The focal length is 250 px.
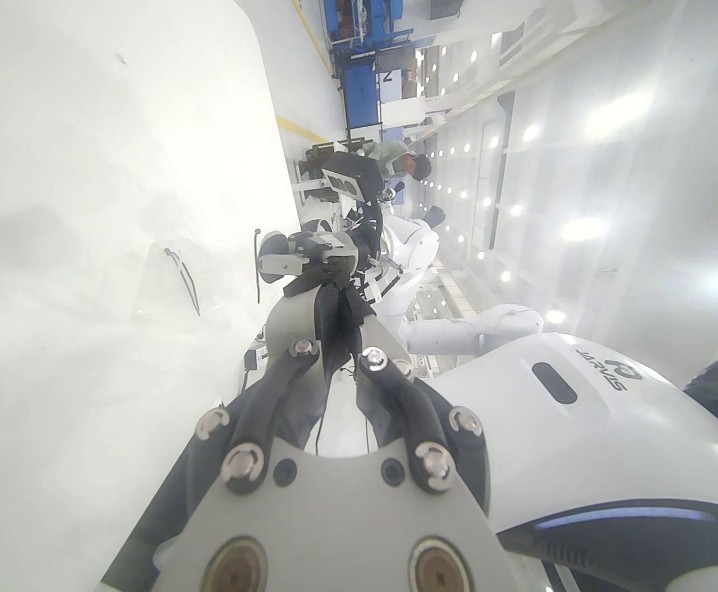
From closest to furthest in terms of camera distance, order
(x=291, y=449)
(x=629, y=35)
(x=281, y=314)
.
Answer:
(x=291, y=449) < (x=281, y=314) < (x=629, y=35)

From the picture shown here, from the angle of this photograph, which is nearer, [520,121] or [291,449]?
[291,449]

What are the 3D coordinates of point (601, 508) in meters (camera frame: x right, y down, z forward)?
(0.261, 0.218, 0.254)

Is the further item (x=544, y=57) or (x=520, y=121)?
(x=520, y=121)

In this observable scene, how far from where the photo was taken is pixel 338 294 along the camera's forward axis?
0.438 ft

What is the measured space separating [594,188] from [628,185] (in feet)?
1.250

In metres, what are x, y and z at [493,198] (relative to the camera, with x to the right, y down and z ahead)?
(3.309, -2.140, 5.577)

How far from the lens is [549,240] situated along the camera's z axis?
14.899ft

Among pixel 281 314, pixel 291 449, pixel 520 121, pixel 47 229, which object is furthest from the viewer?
pixel 520 121

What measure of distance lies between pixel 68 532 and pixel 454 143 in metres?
7.511

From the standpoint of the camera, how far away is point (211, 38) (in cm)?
42.0

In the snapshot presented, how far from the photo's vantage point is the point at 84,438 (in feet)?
0.702

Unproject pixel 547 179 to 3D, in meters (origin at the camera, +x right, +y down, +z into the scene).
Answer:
(3.633, -2.056, 4.494)

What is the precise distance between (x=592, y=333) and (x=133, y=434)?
18.667 ft

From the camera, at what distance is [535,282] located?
16.009ft

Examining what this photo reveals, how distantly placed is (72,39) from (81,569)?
459mm

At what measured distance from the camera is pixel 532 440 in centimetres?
30.2

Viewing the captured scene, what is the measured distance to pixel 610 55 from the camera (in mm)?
3552

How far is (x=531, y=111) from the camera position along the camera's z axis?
464.7 centimetres

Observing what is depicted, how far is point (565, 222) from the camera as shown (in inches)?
168.84

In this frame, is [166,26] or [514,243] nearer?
[166,26]

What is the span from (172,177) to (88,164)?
10.0 centimetres

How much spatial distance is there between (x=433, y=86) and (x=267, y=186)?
262.26 inches
